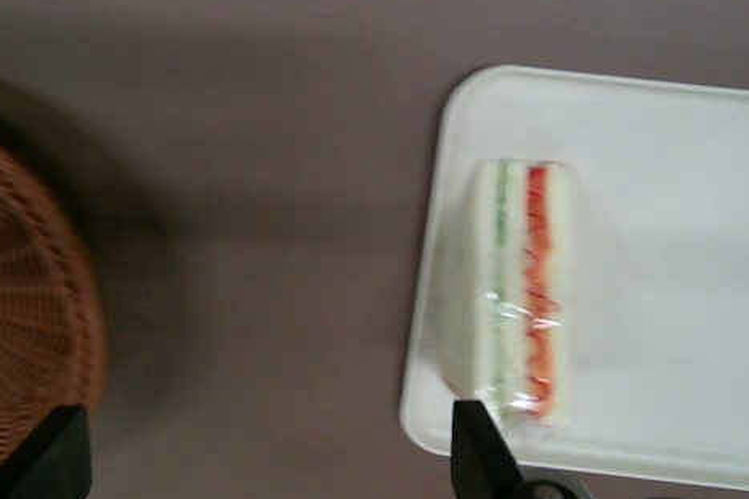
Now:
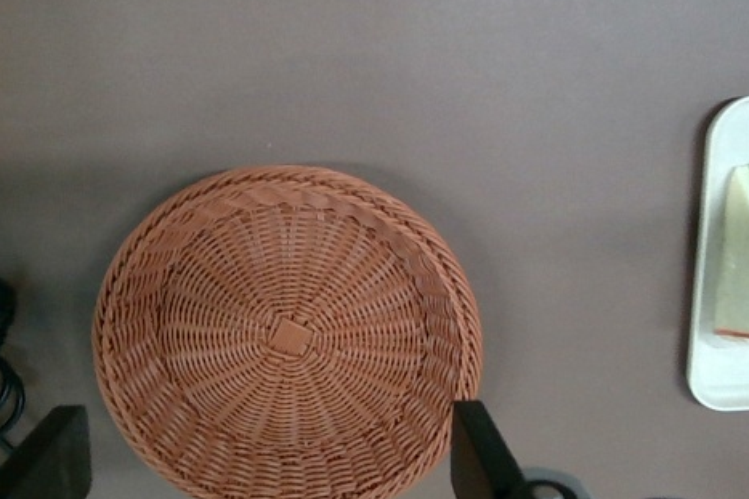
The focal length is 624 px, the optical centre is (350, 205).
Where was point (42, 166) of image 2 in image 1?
out of view
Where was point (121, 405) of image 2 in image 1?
out of view
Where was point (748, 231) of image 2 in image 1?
[468, 250]
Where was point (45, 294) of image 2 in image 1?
out of view
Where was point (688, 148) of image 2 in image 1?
[425, 125]
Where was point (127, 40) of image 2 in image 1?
out of view
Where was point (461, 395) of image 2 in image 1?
[76, 392]
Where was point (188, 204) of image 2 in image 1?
out of view
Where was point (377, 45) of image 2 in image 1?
out of view
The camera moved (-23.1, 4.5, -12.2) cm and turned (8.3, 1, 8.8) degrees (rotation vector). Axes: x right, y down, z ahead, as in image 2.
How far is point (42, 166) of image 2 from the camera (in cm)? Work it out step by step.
In image 1: out of view, so can't triangulate
Depth ≈ 49.0 cm
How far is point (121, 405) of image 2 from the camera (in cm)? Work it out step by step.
In image 1: out of view, so can't triangulate
Depth ≈ 47.9 cm
